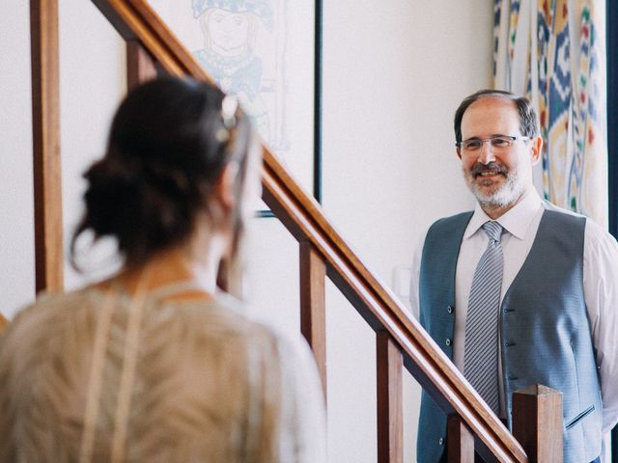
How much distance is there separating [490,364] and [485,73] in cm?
145

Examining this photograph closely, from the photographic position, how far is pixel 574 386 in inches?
81.7

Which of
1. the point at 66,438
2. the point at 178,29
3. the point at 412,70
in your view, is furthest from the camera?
the point at 412,70

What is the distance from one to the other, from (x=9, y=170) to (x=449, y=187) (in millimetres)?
1665

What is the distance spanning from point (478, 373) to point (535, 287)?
27 cm

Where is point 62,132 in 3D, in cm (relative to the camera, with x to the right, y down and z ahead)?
(-71, -28, 229)

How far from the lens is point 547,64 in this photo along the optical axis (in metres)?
2.80

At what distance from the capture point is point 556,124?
275 centimetres

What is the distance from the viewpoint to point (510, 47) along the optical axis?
3.00m

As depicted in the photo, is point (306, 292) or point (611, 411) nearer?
point (306, 292)

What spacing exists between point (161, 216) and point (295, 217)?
486mm

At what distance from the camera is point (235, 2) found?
2.70 meters

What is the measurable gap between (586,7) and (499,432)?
5.50ft

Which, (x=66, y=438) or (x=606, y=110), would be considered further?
(x=606, y=110)

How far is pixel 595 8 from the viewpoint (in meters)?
2.60

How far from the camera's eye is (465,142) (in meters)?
2.32

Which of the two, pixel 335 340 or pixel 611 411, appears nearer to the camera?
pixel 611 411

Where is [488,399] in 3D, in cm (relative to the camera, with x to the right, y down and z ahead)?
(47, 45, 212)

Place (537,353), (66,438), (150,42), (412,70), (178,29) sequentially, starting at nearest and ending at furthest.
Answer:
(66,438) → (150,42) → (537,353) → (178,29) → (412,70)

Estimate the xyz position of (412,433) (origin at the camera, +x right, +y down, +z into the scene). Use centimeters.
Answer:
(40, 78, 309)

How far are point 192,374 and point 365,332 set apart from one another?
7.27 ft

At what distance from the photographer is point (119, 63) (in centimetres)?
240

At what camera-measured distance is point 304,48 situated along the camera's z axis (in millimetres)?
2846
